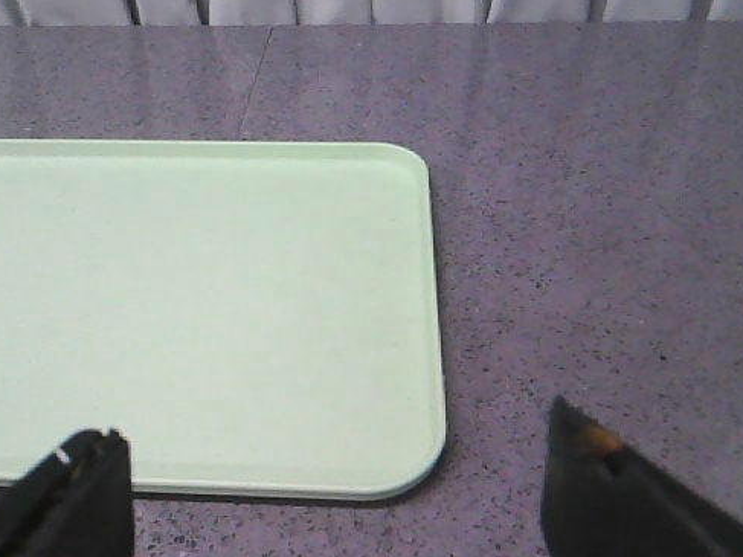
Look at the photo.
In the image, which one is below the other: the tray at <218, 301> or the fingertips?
The fingertips appear below the tray at <218, 301> in the image.
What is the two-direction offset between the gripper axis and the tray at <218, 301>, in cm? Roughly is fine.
Shift 6cm to the left and 8cm down.
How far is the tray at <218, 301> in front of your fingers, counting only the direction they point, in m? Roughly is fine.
It's 0.26m.
